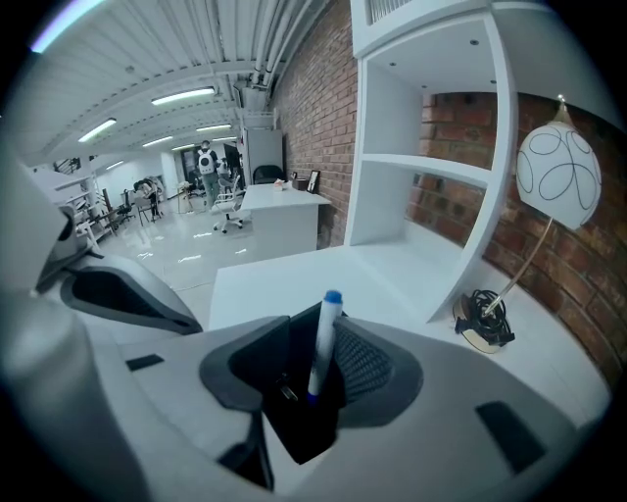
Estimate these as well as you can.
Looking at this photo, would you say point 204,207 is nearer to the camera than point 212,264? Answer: nope
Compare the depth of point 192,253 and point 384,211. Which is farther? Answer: point 192,253
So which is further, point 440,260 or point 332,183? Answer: point 332,183
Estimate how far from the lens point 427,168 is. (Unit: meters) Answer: 0.186 m
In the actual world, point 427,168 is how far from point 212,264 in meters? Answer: 1.954 m
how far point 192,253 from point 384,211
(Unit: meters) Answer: 2.277 m
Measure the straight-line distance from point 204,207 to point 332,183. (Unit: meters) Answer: 4.037 m
